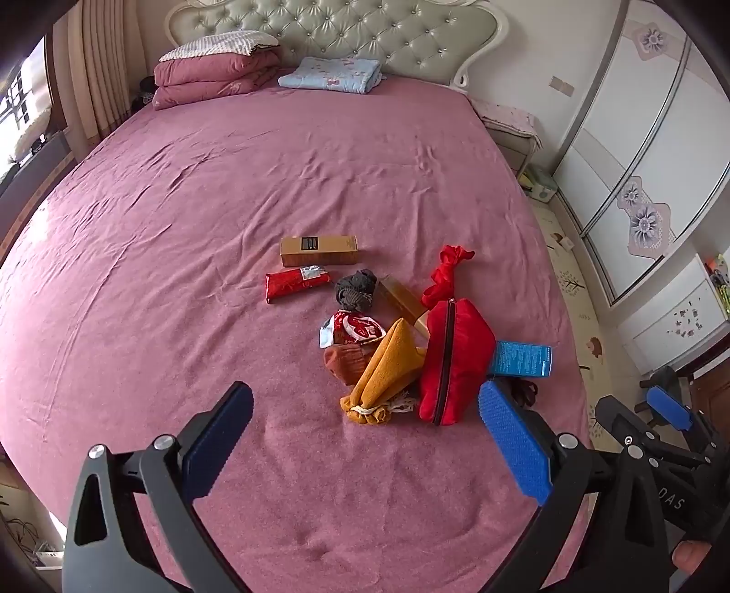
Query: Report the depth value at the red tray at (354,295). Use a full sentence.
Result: The camera can't see the red tray from here.
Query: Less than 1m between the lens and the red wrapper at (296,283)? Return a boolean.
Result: true
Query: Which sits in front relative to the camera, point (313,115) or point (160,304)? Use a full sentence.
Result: Between point (313,115) and point (160,304), the lens is nearest to point (160,304).
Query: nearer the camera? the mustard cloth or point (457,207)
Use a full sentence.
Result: Weighing the mustard cloth against point (457,207) for camera distance, the nearer is the mustard cloth.
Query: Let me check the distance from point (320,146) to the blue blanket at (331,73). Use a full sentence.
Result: The distance of point (320,146) from the blue blanket at (331,73) is about 0.801m.
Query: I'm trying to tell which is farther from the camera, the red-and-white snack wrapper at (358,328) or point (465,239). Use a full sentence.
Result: Comparing point (465,239) and the red-and-white snack wrapper at (358,328), the more distant object is point (465,239).
